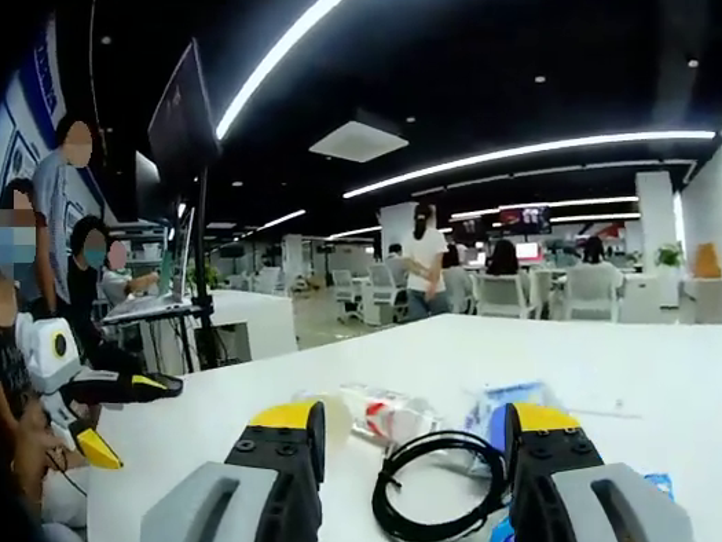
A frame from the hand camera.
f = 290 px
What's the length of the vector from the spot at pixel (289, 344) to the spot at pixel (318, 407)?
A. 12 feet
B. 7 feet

B

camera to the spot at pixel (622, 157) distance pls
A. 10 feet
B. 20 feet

A

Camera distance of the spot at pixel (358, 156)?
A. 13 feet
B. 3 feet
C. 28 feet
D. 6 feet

A

